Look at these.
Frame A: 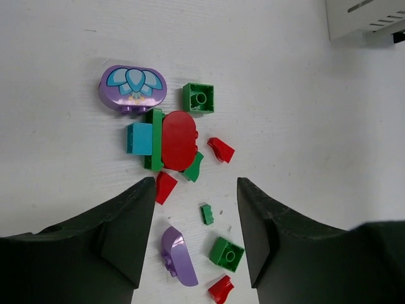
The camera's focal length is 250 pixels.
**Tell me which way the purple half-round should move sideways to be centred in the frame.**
Right

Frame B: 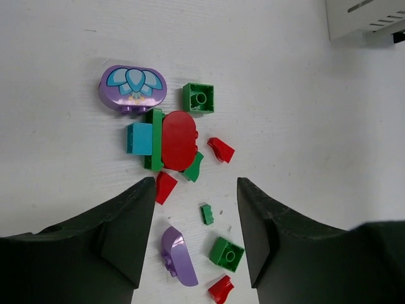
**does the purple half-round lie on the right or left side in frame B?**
Left

